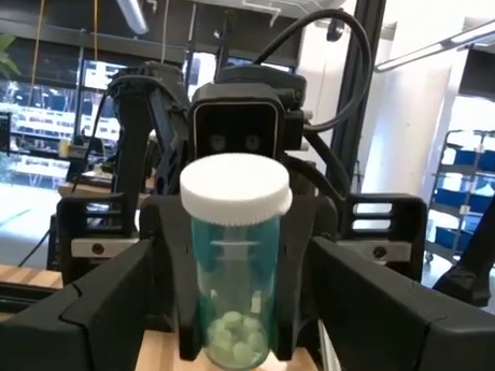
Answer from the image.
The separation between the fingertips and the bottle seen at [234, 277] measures 2.2 cm.
